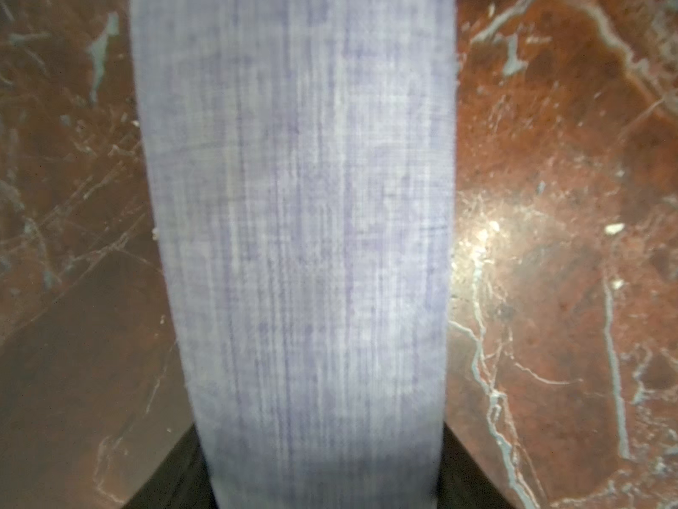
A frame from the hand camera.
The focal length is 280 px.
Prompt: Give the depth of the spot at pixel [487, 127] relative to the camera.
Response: 3 in

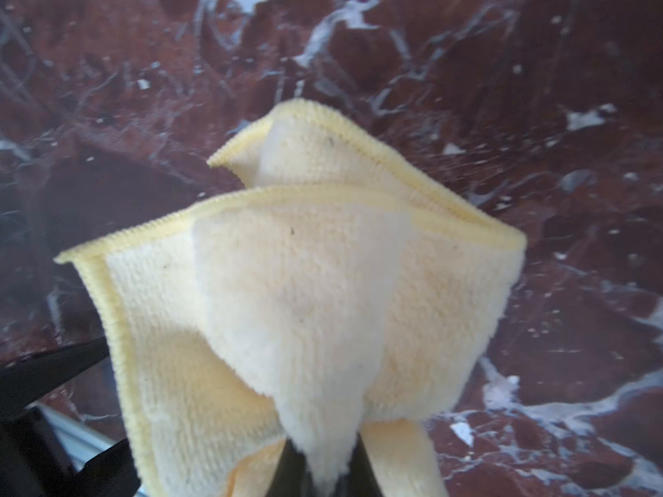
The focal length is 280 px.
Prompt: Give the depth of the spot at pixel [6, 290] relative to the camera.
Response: 9 in

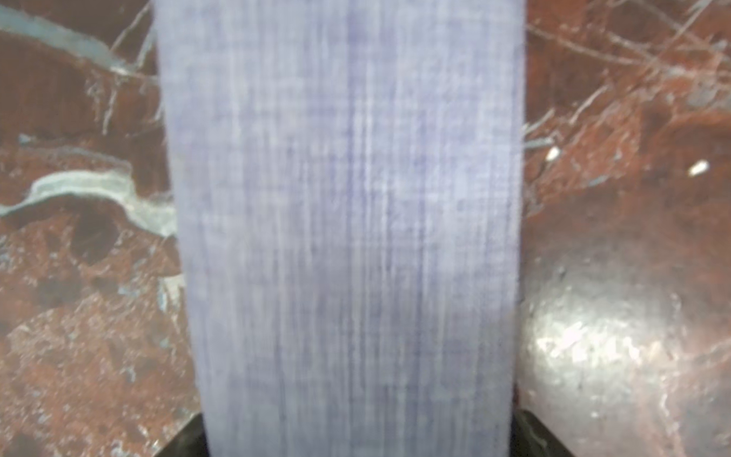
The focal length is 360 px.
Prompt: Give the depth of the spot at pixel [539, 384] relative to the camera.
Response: 4 in

